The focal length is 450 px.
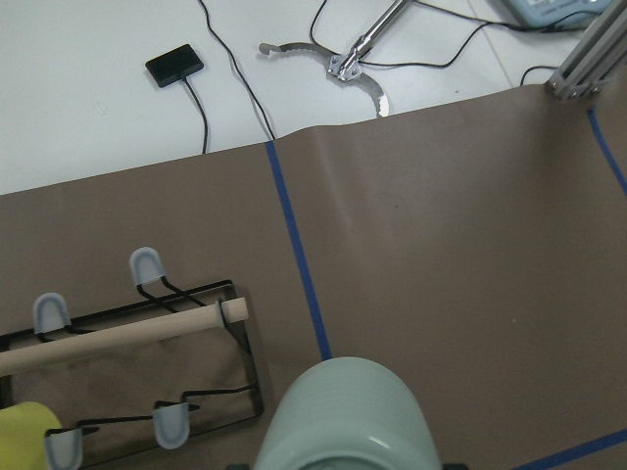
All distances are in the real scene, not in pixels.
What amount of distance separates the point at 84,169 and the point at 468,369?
1.754 feet

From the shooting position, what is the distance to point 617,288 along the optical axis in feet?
1.617

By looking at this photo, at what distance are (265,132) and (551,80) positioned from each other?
37.9cm

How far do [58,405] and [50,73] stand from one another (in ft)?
1.605

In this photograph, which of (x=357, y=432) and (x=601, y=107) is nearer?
(x=357, y=432)

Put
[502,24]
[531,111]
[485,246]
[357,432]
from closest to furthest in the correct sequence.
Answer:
[357,432], [485,246], [531,111], [502,24]

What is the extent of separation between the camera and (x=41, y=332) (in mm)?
285

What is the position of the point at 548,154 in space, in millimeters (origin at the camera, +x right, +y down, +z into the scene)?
(282, -100, 546)

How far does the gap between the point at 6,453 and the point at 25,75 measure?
1.888 ft

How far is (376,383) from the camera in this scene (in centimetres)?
16.3

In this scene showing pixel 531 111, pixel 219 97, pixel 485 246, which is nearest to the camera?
pixel 485 246

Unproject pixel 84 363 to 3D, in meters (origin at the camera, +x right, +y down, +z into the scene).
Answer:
(-0.216, 0.120, 0.429)

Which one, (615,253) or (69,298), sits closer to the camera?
(69,298)

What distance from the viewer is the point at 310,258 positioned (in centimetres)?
48.2

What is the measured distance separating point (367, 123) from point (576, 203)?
0.850 ft

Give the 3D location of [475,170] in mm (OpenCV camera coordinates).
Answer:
(190, -77, 532)

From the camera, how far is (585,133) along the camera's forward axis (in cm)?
56.0

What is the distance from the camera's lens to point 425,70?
711mm

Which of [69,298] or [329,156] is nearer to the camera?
[69,298]

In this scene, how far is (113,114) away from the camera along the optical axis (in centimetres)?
64.4

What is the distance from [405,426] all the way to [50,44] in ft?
2.533

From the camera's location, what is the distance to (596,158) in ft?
1.800

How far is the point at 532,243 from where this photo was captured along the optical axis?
505 millimetres
